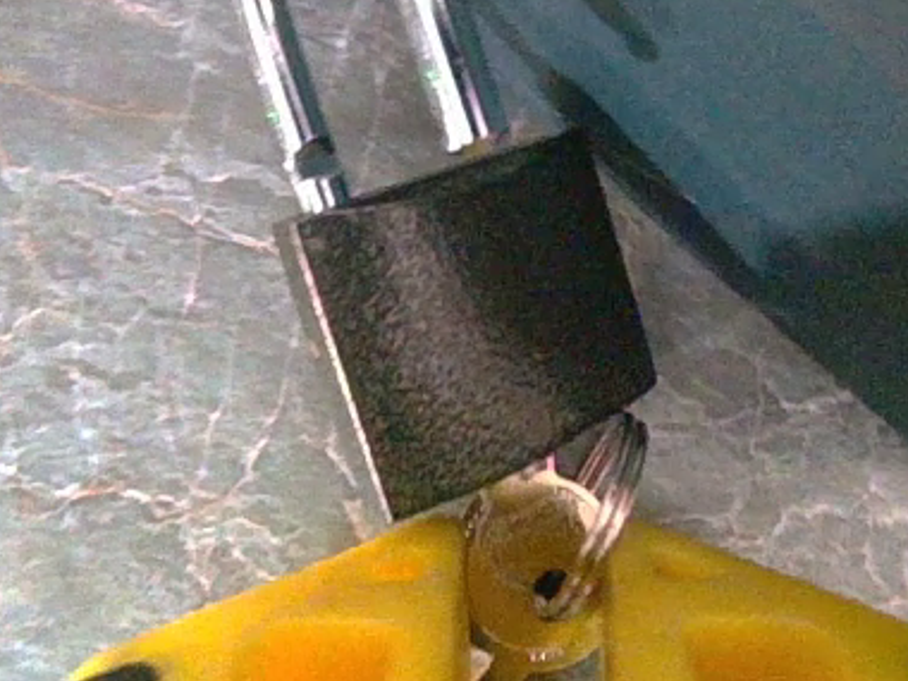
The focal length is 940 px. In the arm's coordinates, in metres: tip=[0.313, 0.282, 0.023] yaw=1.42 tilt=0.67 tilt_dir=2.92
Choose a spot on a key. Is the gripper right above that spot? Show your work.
Key: at (529, 557)
Where the gripper would land: (541, 565)
Gap right in the image ≈ -0.001 m
Gap up in the image ≈ 0.002 m
Image right, in the arm's axes = (cos(yaw), sin(yaw)) = (cos(1.42), sin(1.42)) = (0.150, 0.989)
Image up, in the arm's axes = (-sin(yaw), cos(yaw)) = (-0.989, 0.150)
Move = gap right · image right + gap up · image up = -0.001 · (0.150, 0.989) + 0.002 · (-0.989, 0.150) = (-0.002, -0.001) m
New position = tip + move = (0.313, 0.282) + (-0.002, -0.001) = (0.311, 0.281) m
Length of the move = √((-0.002)² + (-0.001)²) = 0.002 m
Lined up (within 0.02 m)? 0.002 < 0.02, so yes
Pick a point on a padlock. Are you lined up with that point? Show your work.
Padlock: at (469, 321)
Where the gripper would land: (541, 565)
Gap right in the image ≈ -0.007 m
Gap up in the image ≈ 0.022 m
Image right, in the arm's axes = (cos(yaw), sin(yaw)) = (cos(1.42), sin(1.42)) = (0.150, 0.989)
Image up, in the arm's axes = (-sin(yaw), cos(yaw)) = (-0.989, 0.150)
Move = gap right · image right + gap up · image up = -0.007 · (0.150, 0.989) + 0.022 · (-0.989, 0.150) = (-0.023, -0.004) m
New position = tip + move = (0.313, 0.282) + (-0.023, -0.004) = (0.290, 0.278) m
Length of the move = √((-0.023)² + (-0.004)²) = 0.023 m
Lined up (within 0.02 m)? 0.023 ≥ 0.02, so no
